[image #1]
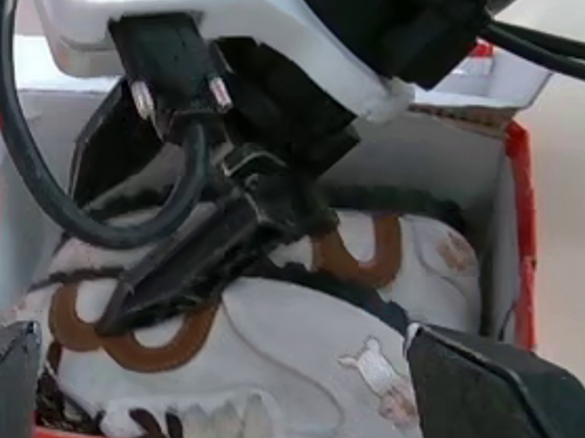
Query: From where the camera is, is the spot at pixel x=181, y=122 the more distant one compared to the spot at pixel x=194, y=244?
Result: Nope.
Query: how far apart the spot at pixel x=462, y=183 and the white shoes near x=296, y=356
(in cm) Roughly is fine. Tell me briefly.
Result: It's about 11 centimeters.
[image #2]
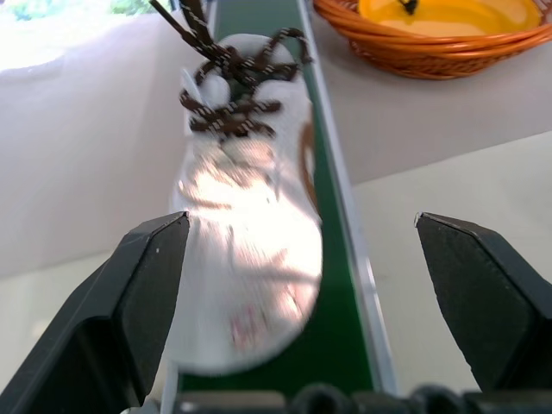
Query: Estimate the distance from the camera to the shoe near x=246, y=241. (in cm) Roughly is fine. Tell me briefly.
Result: Approximately 14 centimeters.
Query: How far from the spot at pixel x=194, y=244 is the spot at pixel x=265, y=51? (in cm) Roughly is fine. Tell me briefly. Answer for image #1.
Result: roughly 6 centimeters
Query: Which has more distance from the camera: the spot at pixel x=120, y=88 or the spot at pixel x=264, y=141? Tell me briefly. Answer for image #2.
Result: I'd go with the spot at pixel x=120, y=88.
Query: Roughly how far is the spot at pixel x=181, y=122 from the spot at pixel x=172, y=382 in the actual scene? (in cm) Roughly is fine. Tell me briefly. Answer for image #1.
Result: Roughly 9 centimeters.
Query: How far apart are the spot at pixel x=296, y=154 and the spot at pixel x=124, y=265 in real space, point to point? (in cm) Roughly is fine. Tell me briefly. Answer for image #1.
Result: I'd say 7 centimeters.
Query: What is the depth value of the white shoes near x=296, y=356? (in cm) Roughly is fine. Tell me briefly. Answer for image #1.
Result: 24 centimeters.
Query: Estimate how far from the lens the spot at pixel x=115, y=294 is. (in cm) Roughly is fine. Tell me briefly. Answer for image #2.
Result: Close to 6 centimeters.
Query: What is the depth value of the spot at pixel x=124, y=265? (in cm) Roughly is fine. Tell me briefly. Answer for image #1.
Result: Roughly 27 centimeters from the viewpoint.
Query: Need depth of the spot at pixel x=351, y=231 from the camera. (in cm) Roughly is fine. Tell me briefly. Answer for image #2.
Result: Roughly 17 centimeters from the viewpoint.
